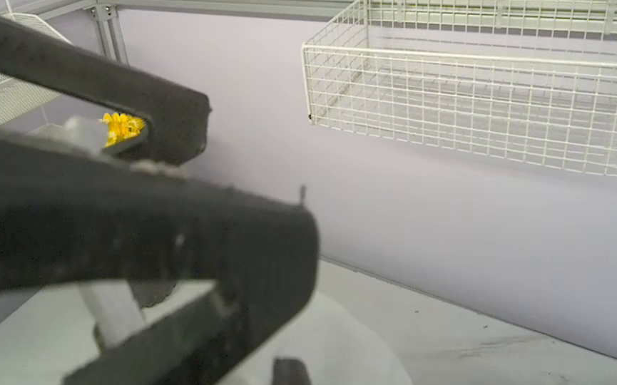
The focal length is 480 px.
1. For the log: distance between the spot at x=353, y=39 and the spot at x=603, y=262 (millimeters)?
369 mm
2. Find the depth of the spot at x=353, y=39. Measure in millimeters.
568 mm
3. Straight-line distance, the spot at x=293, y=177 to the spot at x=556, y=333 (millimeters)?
395 mm
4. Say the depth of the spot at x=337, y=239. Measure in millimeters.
791 mm
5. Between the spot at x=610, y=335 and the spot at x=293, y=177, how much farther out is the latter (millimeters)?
121 mm
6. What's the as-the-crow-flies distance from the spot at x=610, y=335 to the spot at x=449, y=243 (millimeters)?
198 mm
